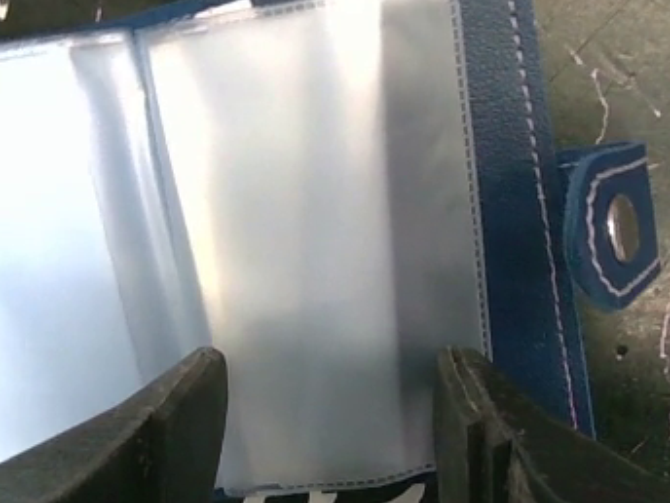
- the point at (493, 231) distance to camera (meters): 0.14
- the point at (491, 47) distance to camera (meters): 0.13
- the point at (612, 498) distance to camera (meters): 0.07
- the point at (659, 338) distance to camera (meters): 0.14
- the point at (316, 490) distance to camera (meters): 0.16
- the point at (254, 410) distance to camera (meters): 0.15
